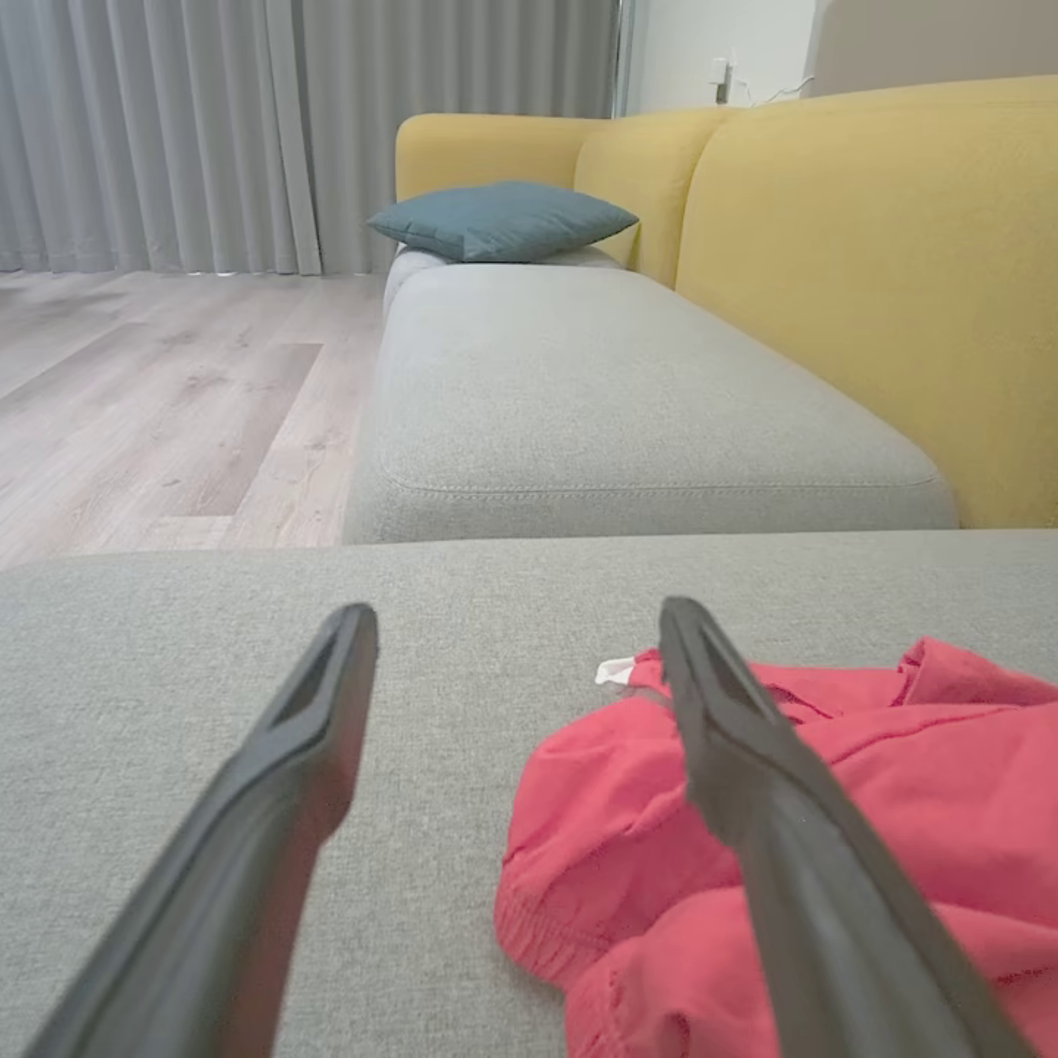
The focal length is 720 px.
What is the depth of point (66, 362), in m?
2.057
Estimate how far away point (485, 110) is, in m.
3.269
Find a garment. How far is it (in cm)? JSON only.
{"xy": [1044, 822], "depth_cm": 15.1}
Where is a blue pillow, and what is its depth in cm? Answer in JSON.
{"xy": [501, 216], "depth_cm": 159.5}
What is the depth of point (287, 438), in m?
1.590
